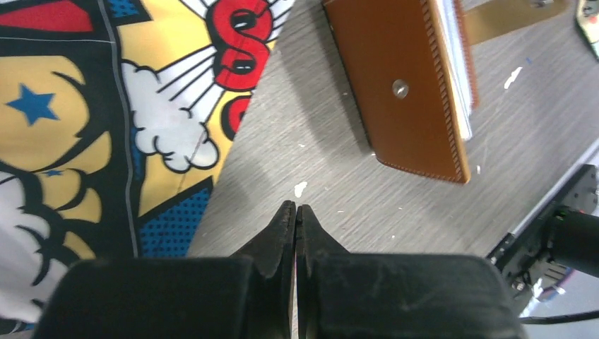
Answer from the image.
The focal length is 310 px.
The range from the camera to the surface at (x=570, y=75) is 0.324m.
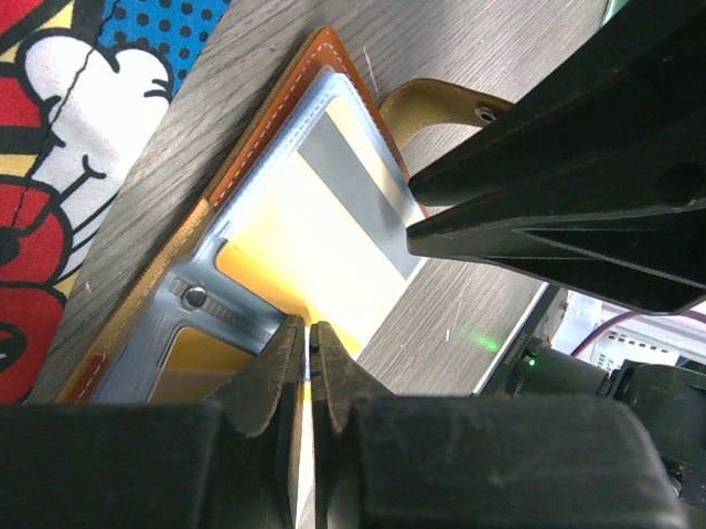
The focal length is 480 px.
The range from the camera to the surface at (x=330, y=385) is 0.088m.
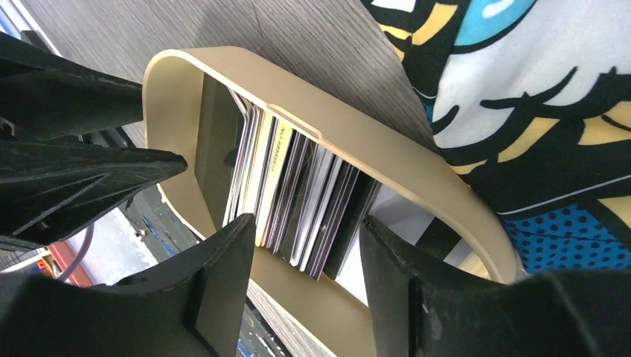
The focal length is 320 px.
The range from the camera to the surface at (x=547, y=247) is 0.103m.
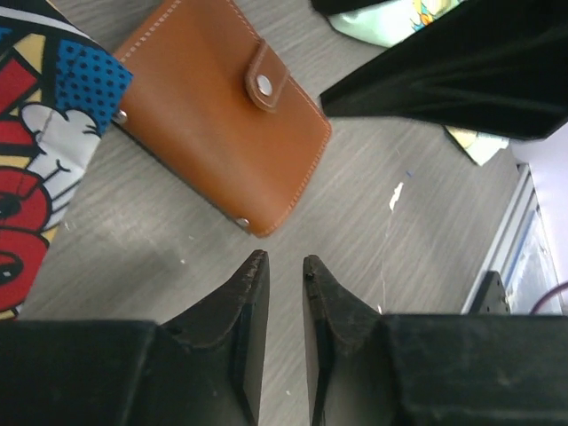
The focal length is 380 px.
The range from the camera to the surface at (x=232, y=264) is 0.196m.
